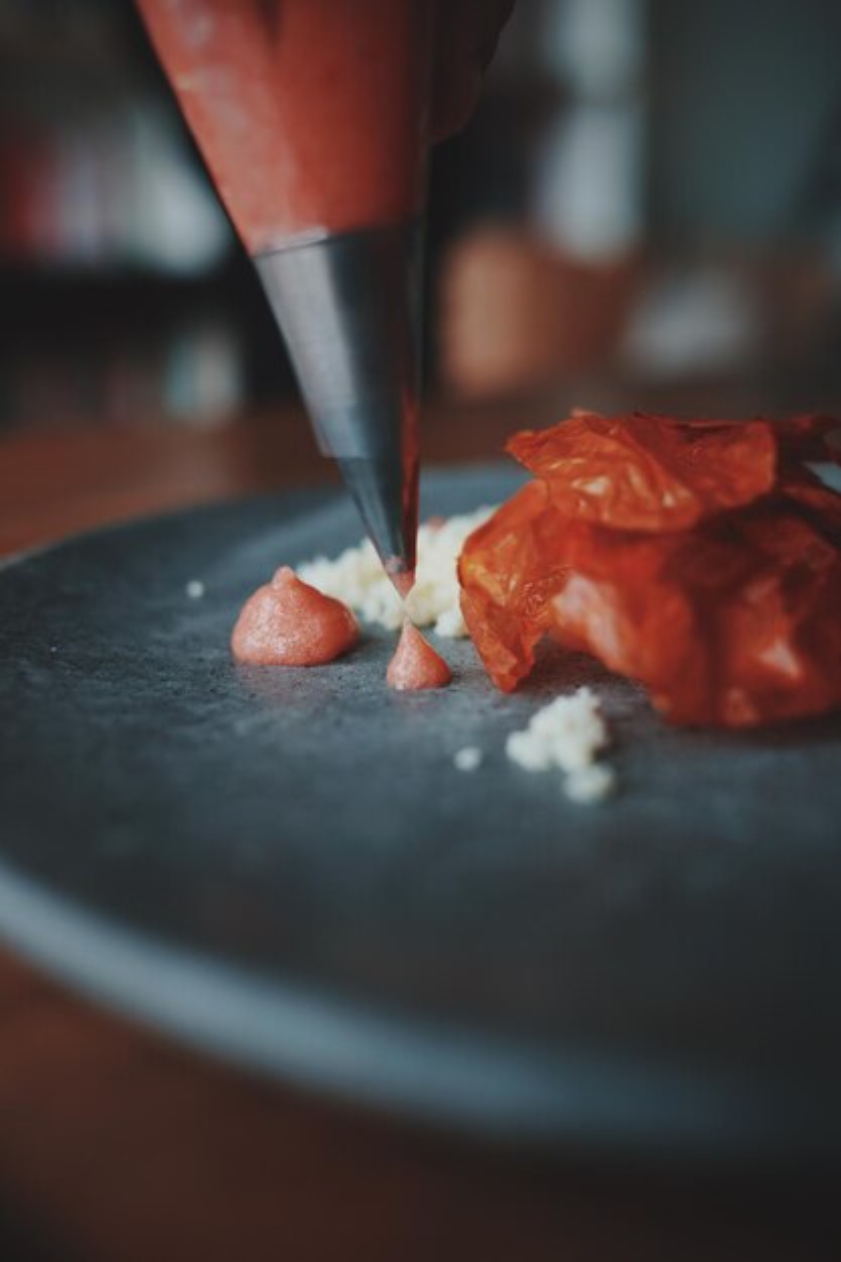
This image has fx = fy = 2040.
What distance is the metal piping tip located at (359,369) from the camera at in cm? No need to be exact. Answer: 26 centimeters
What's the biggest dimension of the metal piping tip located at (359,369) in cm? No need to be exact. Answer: 5 centimeters
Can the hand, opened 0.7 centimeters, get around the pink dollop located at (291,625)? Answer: no
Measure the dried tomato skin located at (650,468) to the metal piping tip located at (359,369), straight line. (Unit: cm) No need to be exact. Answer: 4 centimeters
